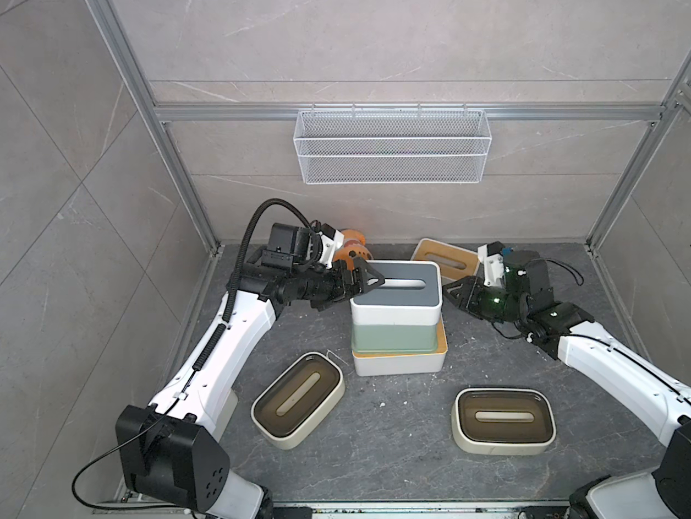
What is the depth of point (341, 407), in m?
0.905
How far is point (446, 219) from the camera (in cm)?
120.4
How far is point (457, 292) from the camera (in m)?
0.821
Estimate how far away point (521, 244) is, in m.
1.227
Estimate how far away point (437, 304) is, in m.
0.775
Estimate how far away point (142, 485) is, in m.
0.443
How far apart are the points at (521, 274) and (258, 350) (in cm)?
66.8
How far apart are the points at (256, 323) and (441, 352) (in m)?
0.482
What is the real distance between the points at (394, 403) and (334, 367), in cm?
16.1
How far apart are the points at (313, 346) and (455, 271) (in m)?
0.435
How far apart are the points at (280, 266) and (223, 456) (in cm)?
27.0
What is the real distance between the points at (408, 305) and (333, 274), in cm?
16.8
